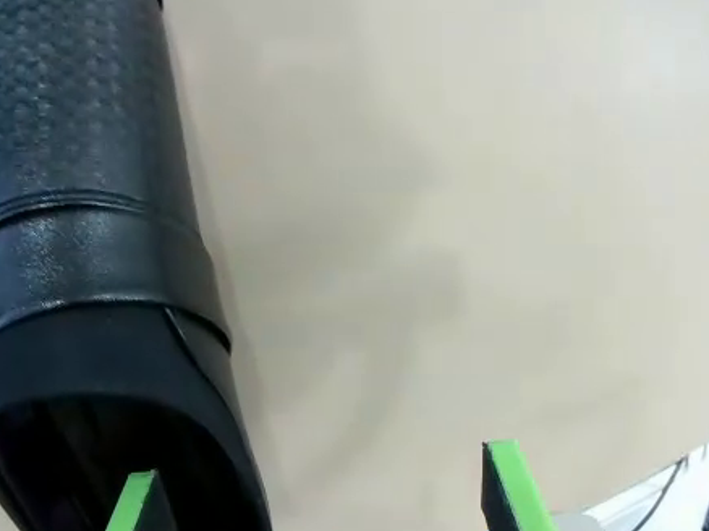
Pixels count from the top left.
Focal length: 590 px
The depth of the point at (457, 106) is 0.217 m.
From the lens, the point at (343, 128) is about 0.206 m away.
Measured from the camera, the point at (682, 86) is 0.249 m away.
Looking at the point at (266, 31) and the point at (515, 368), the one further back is the point at (515, 368).
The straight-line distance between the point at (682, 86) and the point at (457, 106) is 0.129 m.
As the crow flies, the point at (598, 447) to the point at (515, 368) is 0.091 m.
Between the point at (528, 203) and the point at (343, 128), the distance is 0.086 m.
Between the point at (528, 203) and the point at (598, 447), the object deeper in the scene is the point at (598, 447).
